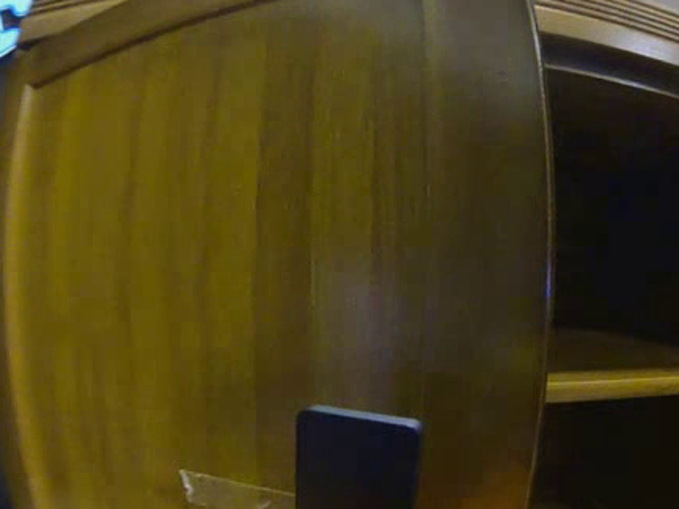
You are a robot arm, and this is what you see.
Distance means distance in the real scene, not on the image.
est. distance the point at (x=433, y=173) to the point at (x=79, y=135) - 6.6 inches.
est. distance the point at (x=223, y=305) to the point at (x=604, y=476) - 21.3 inches.
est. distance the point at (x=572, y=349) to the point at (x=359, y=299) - 11.7 inches.
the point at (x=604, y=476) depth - 18.9 inches.
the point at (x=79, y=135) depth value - 8.4 inches.
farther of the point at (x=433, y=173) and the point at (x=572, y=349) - The point at (x=572, y=349).
